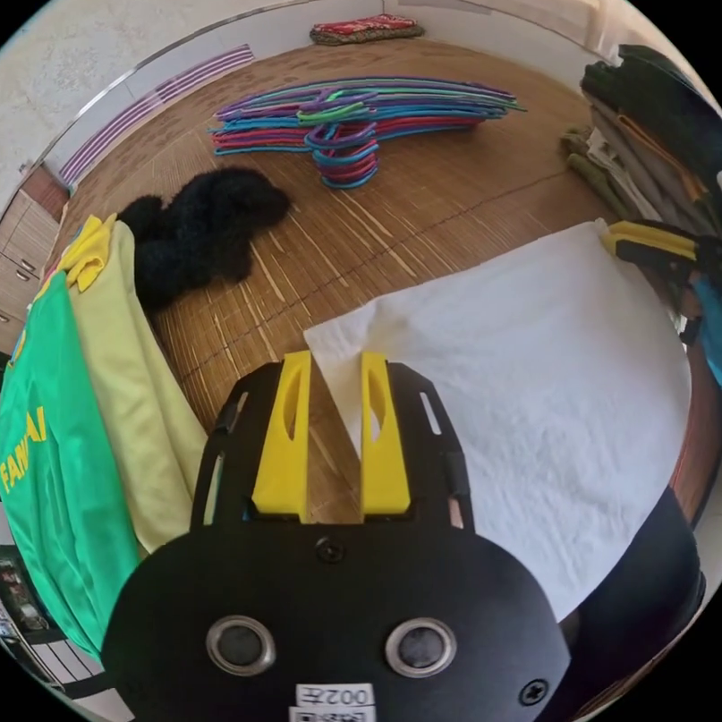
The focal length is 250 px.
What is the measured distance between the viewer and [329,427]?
0.627 feet

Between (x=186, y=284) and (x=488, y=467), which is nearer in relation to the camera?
(x=488, y=467)

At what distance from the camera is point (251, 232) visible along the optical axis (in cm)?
23.8

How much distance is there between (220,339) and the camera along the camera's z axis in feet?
0.728

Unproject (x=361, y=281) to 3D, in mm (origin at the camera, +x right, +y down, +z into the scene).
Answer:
(2, -73, 226)

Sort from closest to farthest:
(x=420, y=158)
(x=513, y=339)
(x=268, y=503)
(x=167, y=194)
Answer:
(x=268, y=503) < (x=513, y=339) < (x=420, y=158) < (x=167, y=194)

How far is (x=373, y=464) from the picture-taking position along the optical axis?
0.239 ft

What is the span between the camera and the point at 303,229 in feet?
0.826

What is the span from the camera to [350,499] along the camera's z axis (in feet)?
0.573

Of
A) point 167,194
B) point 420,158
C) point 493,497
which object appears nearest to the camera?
point 493,497

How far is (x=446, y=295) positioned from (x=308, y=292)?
0.125 m

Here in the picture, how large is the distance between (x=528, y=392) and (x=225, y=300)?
29.1 cm

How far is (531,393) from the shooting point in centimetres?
17.2

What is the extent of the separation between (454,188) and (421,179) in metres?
0.043

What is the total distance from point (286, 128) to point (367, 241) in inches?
10.04

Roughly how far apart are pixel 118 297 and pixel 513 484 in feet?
1.245

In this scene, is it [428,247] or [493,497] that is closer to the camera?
[493,497]

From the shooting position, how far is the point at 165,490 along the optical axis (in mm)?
142

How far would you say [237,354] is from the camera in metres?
0.216

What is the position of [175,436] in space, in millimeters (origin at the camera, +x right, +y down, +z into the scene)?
(-150, 63, 167)

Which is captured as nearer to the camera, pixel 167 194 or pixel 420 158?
pixel 420 158

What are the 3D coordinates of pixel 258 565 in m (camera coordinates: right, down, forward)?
(-0.021, 0.045, 0.042)

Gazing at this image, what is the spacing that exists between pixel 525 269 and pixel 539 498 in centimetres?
19.7
